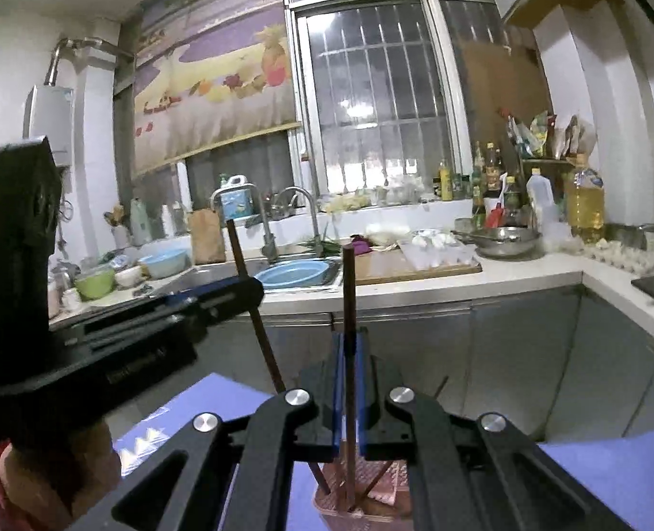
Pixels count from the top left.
**Question:** depth check: point (481, 231) vs point (406, 157), which is farther
A. point (481, 231)
B. point (406, 157)
**Answer:** B.

**Question:** Based on this photo, what's the distance between point (414, 55) and point (481, 231)?
A. 181 centimetres
B. 56 centimetres
C. 101 centimetres
D. 327 centimetres
**Answer:** C.

**Question:** how far away is point (324, 218) from the camera in this shot
A. 446 centimetres
B. 192 centimetres
C. 293 centimetres
D. 126 centimetres
**Answer:** D.

**Question:** what is distance between point (429, 100) and point (406, 157)
A. 19 centimetres
B. 34 centimetres
C. 10 centimetres
D. 62 centimetres
**Answer:** B.

**Question:** What distance separates point (226, 270) from point (324, 218)?
A. 16 centimetres
B. 48 centimetres
C. 28 centimetres
**Answer:** B.

**Question:** How much distance separates the camera from point (403, 25)?
A. 240 centimetres
B. 115 centimetres
C. 504 centimetres
**Answer:** B.

